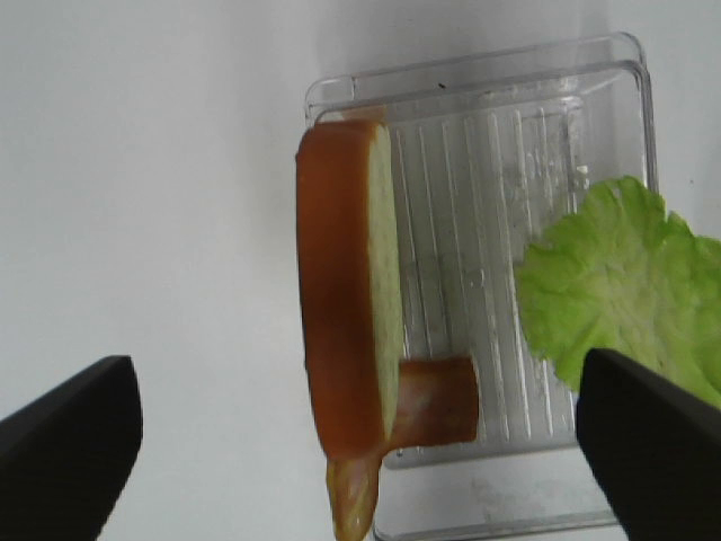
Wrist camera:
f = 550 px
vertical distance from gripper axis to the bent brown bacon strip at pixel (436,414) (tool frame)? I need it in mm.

It's 105 mm down.

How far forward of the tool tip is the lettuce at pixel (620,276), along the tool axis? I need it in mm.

120 mm in the pointing direction.

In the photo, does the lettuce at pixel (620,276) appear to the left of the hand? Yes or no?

No.

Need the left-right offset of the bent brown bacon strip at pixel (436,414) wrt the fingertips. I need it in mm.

I'd say 41 mm right.

